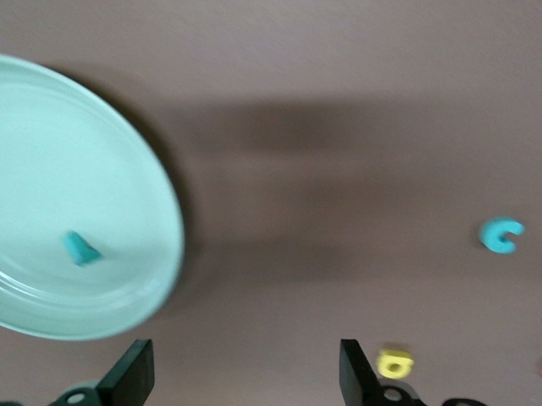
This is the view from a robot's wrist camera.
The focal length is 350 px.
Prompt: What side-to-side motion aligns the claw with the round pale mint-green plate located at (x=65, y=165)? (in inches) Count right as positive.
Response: -5

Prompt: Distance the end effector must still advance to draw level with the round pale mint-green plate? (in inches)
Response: 3

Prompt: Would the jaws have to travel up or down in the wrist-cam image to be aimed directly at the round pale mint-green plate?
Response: up

